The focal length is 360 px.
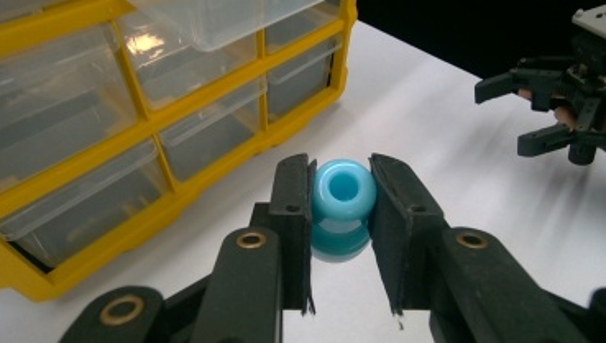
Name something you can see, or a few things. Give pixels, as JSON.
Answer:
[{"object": "small light-blue spool", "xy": [342, 205]}]

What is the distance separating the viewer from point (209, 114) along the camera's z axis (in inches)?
12.18

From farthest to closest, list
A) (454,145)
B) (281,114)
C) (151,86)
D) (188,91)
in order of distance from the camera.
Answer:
(454,145) > (281,114) > (188,91) > (151,86)

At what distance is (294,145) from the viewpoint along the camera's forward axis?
0.430 metres

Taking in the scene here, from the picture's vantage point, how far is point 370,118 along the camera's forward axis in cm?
46.9

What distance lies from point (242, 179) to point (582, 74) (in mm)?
353

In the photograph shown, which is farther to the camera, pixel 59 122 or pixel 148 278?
pixel 148 278

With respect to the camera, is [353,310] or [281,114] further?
[281,114]

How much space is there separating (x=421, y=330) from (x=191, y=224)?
23.2 centimetres

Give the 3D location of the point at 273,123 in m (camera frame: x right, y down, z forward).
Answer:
(-0.034, -0.055, 0.413)

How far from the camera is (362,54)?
562 millimetres

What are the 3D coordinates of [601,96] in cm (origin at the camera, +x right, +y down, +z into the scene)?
(27.0, -6.8, 31.8)

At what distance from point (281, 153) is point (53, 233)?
23.3 centimetres

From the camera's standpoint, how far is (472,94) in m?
0.516

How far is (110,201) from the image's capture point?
0.294 m

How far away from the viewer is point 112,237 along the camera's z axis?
0.310 meters

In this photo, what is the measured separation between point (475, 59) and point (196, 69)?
1.126 meters

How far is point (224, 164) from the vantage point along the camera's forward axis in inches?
14.65
